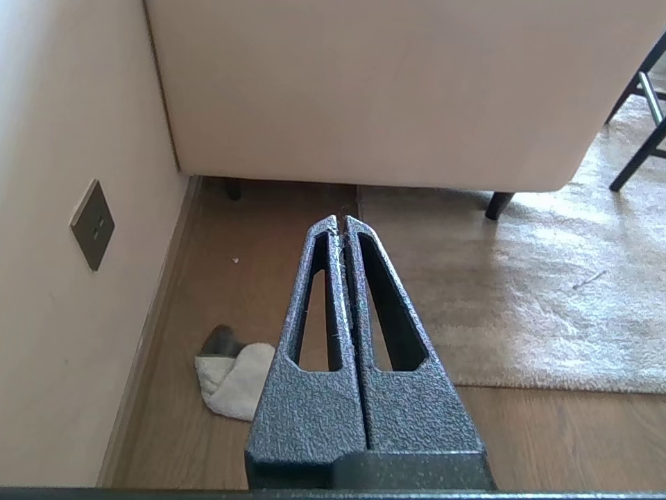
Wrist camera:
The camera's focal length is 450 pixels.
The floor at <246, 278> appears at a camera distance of 98 centimetres.
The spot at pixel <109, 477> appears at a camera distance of 63 centimetres.
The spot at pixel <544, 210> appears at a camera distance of 121 centimetres.
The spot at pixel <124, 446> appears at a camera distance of 67 centimetres.
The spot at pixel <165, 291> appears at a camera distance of 87 centimetres.
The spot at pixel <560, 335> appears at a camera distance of 95 centimetres.
